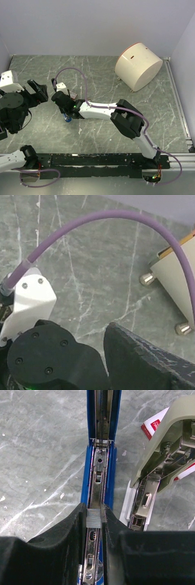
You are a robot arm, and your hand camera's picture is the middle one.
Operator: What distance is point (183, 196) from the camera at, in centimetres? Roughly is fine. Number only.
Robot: 85
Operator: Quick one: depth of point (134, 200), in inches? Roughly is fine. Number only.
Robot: 33
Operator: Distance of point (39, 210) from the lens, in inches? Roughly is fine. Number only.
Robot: 27
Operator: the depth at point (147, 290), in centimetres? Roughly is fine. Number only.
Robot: 75
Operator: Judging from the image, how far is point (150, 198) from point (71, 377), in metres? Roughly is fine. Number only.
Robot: 0.68
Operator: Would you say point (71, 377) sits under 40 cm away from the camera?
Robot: Yes
